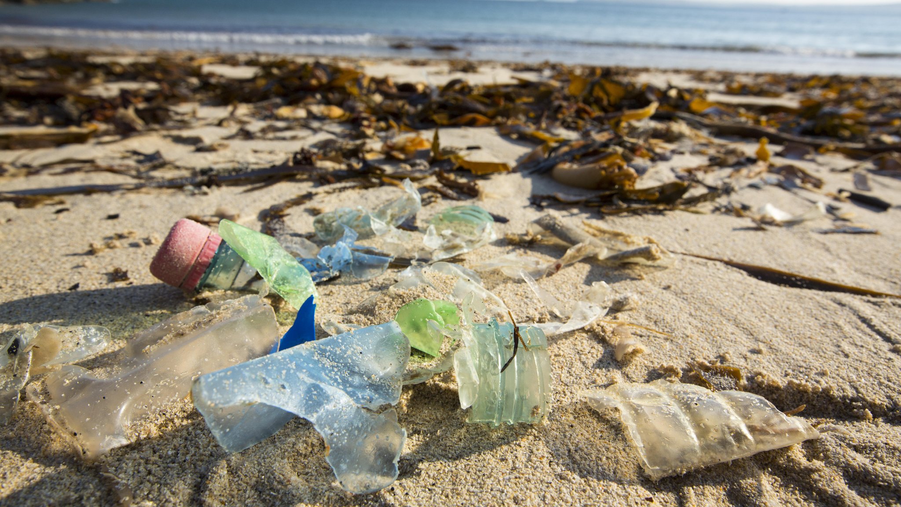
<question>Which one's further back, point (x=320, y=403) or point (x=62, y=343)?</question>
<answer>Point (x=62, y=343) sits farther back.</answer>
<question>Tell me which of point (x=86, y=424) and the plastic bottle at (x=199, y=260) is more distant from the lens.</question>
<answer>The plastic bottle at (x=199, y=260) sits farther back.</answer>
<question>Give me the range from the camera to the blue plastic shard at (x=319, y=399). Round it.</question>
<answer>21 centimetres.</answer>
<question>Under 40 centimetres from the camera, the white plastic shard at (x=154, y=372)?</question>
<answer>Yes.</answer>
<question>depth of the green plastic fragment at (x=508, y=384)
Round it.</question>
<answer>The depth is 25 centimetres.</answer>
